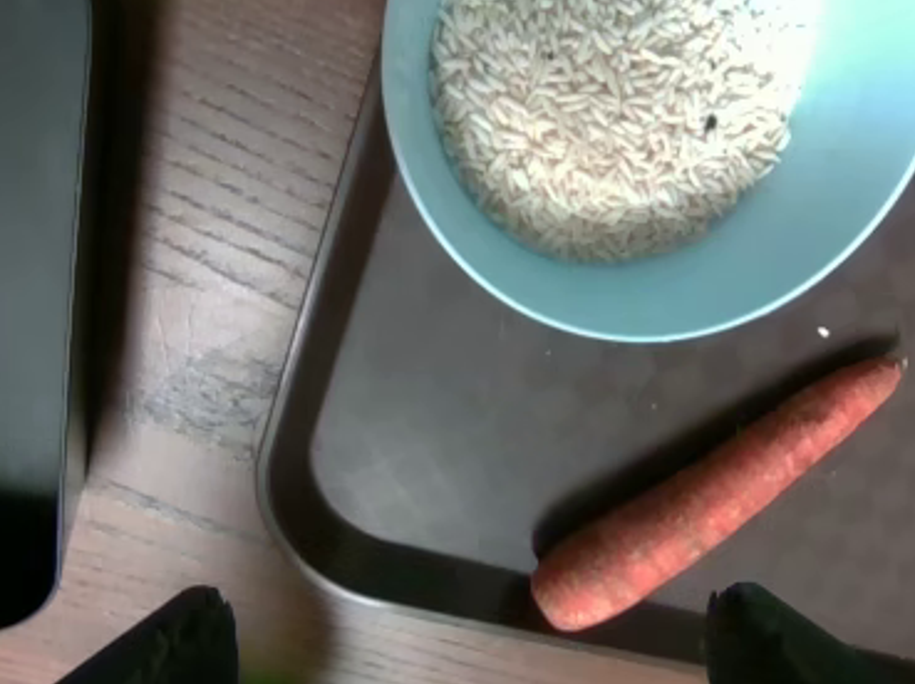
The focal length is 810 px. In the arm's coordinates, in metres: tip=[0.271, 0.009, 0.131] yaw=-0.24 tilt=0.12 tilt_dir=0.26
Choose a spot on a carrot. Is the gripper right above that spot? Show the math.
Carrot: at (621, 556)
Where the gripper would land: (407, 269)
Error right in the picture ~ 0.062 m
Error up in the picture ~ -0.084 m
Picture right, in the arm's axes = (cos(yaw), sin(yaw)) = (cos(-0.24), sin(-0.24)) = (0.971, -0.238)
Picture up, in the arm's axes = (-sin(yaw), cos(yaw)) = (0.238, 0.971)
Move = error right * picture right + error up * picture up = 0.062 * (0.971, -0.238) + (-0.084) * (0.238, 0.971) = (0.040, -0.096) m
Goal = tip + move = (0.271, 0.009) + (0.040, -0.096) = (0.311, -0.087) m
Length of the move = sqrt(0.040**2 + (-0.096)**2) = 0.104 m
Lined up (within 0.02 m)? 0.104 >= 0.02, so no
